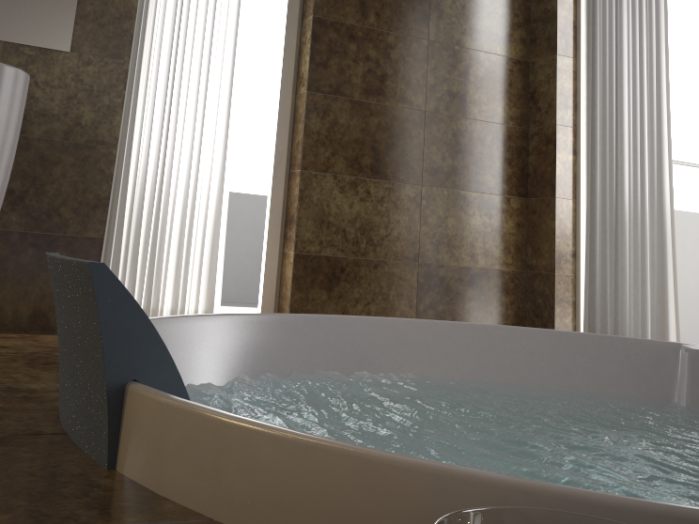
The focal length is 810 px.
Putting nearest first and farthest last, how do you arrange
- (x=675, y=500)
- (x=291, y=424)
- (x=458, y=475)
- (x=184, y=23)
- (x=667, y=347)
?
(x=458, y=475)
(x=675, y=500)
(x=291, y=424)
(x=667, y=347)
(x=184, y=23)

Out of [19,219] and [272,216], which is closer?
[19,219]

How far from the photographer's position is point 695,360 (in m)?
2.10

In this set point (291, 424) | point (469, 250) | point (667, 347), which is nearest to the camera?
point (291, 424)

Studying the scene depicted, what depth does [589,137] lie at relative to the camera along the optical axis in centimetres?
374

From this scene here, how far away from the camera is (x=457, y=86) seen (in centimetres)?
397

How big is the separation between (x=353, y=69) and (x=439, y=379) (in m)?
1.94

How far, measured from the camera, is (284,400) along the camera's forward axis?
1.65 m

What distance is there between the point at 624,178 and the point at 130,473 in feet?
10.1

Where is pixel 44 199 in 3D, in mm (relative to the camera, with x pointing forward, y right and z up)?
(3087, -1164, 230)

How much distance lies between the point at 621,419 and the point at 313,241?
1983 millimetres

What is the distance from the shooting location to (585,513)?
0.63 meters

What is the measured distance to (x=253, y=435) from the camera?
76 centimetres

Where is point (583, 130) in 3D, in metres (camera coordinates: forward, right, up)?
(4.06, 1.17, 0.65)

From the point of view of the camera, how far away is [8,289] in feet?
10.0

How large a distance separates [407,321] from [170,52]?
5.41ft

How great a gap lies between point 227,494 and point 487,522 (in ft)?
0.85

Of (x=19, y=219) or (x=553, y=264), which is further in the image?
(x=553, y=264)

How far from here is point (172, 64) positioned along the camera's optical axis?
3272mm

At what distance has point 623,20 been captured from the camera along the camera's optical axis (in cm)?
358

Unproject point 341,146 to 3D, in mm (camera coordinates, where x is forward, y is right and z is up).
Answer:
(3680, -34, 519)

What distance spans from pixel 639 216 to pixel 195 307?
187cm

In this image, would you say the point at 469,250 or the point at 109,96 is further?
the point at 469,250
